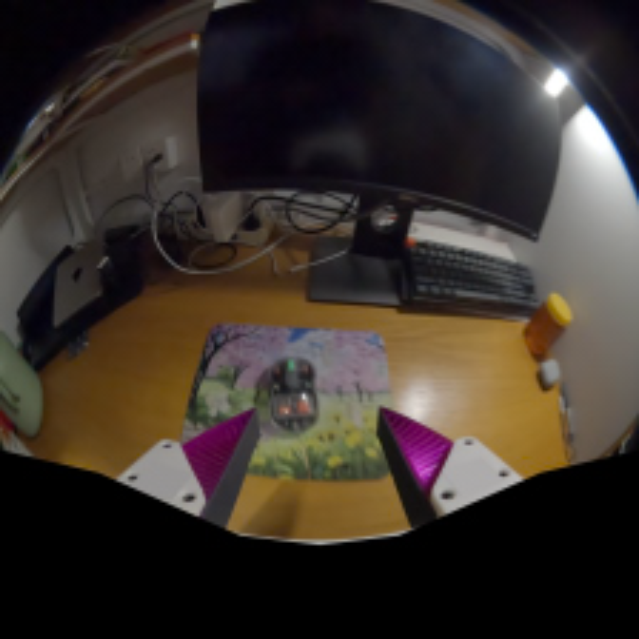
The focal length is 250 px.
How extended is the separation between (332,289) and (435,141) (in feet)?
0.944

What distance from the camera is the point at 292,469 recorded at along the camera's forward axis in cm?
24.6

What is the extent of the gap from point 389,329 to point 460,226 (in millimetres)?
423

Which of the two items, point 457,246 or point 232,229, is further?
point 232,229

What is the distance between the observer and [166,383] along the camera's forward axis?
29.7cm

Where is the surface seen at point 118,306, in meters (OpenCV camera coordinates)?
(-0.404, -0.024, 0.375)

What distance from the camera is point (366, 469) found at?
249 mm

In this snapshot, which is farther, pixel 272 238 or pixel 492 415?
pixel 272 238

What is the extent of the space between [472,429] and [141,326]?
55.3cm

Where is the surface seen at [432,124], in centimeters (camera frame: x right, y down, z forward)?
(13.7, -23.8, 20.8)

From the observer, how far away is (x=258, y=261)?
478 millimetres

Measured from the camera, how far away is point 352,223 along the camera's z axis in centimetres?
57.4

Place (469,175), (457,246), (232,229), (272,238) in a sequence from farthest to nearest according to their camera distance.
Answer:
(272,238)
(232,229)
(457,246)
(469,175)

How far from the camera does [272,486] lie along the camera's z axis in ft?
0.757

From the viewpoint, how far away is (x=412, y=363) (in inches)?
13.70

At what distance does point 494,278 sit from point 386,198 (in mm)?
299

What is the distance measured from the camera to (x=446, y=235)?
0.491 metres

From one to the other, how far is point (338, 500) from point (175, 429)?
0.716 feet

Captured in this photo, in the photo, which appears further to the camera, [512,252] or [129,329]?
[512,252]

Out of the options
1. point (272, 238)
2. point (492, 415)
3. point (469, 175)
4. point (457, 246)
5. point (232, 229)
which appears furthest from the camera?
point (272, 238)

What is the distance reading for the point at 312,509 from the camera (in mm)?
216

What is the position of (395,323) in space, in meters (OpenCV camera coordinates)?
(0.122, 0.008, 0.394)

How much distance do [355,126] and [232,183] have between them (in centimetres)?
17.2
